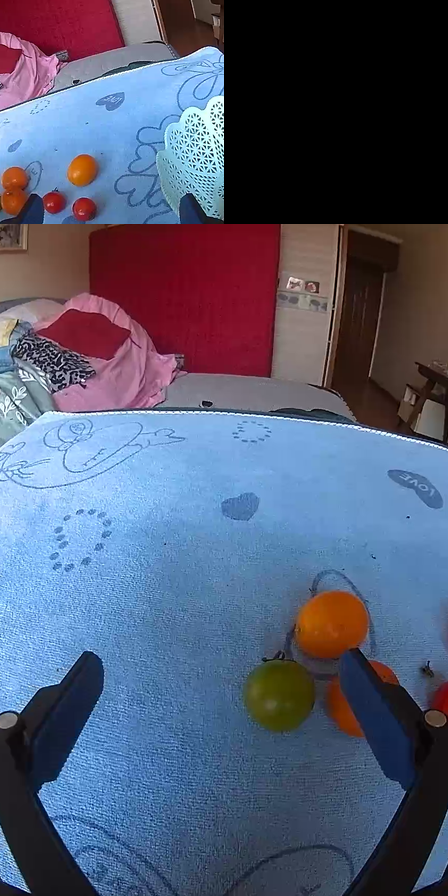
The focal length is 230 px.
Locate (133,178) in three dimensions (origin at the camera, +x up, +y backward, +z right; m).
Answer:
(-0.080, -0.264, 0.027)

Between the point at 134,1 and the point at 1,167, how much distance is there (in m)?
3.270

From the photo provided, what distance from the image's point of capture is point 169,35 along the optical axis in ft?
12.807

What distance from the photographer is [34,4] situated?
2.866m

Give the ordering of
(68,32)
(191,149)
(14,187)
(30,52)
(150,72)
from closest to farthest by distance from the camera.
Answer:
1. (191,149)
2. (14,187)
3. (150,72)
4. (30,52)
5. (68,32)

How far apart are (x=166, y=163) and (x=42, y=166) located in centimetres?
22.1

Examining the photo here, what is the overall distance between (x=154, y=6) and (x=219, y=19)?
1.046 meters

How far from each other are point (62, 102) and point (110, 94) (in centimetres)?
12.7

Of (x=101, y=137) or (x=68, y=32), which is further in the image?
(x=68, y=32)

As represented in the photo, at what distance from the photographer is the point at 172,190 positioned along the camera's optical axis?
0.162m

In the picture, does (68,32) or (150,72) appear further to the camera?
(68,32)

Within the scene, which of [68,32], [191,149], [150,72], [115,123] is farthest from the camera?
[68,32]

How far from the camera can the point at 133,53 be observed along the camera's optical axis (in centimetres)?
202.3

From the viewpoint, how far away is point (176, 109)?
1.177ft

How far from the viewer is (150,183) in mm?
249

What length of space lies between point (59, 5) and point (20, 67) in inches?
61.77

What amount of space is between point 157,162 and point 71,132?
9.71 inches

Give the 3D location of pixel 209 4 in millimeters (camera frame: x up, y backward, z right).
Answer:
(2079, -3649, 1804)

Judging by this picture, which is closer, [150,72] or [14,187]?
[14,187]

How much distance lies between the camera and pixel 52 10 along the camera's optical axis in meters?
2.877

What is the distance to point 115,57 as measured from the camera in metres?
2.039

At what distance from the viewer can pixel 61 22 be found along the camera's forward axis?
2.934 metres

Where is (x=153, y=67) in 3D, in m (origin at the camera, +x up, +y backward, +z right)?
(0.113, -0.558, 0.105)
